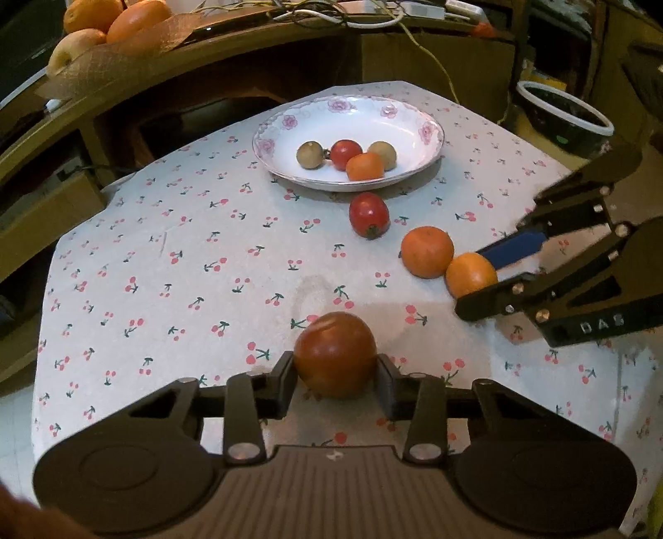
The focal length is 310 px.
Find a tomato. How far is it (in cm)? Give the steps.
Location: (369, 214)
Opposite edges: (360, 193), (377, 237)
Span in the image = √((377 − 360)² + (237 − 193)²) = 47 px
True span ≈ 3.5 cm
Distance = focal length × true span ÷ span in the image = 310 × 3.5 ÷ 47 = 23.1 cm
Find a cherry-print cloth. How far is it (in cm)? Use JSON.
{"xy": [208, 261], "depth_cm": 22.4}
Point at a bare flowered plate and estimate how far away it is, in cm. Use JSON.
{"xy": [362, 118], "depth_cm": 31.7}
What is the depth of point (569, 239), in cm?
21.3
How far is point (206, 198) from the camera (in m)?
0.27
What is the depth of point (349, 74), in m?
0.42
